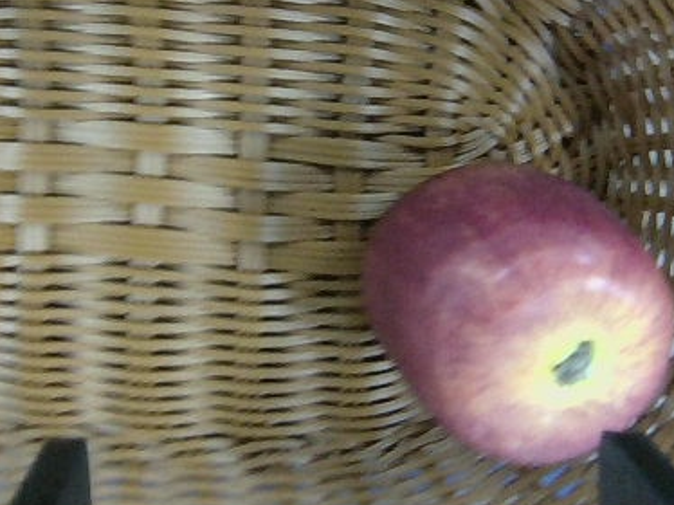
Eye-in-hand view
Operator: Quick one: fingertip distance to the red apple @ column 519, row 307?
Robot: 7 cm
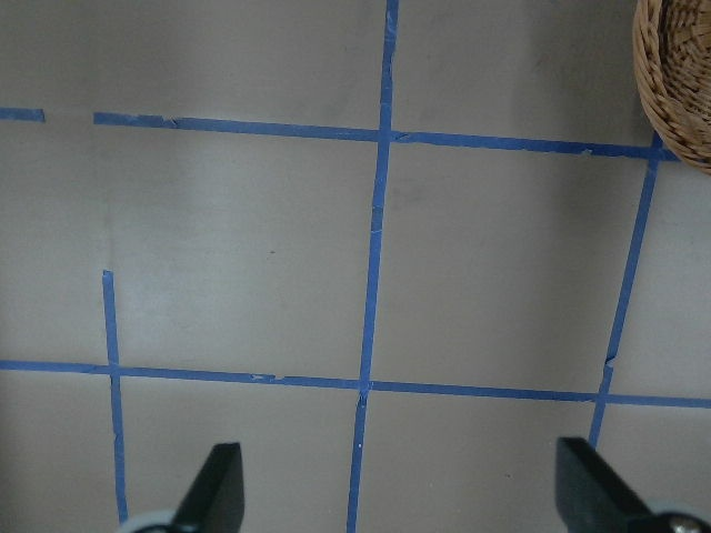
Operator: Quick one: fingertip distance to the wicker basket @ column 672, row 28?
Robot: 42 cm
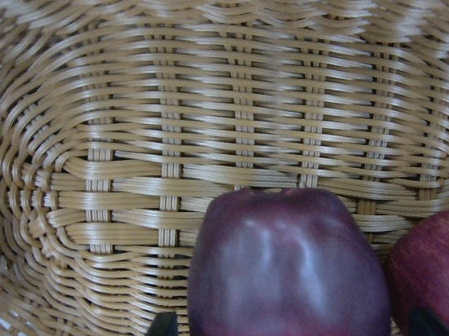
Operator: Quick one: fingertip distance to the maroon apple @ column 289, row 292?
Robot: 4 cm
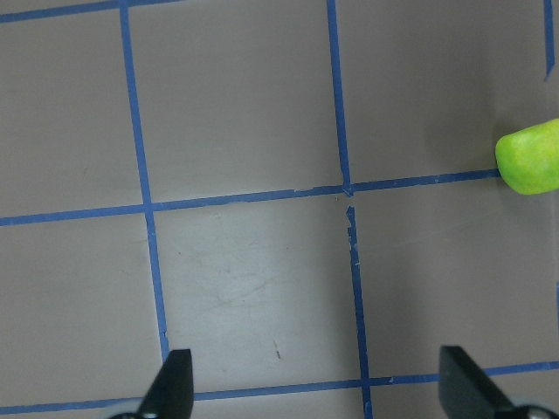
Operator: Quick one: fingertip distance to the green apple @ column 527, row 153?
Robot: 37 cm
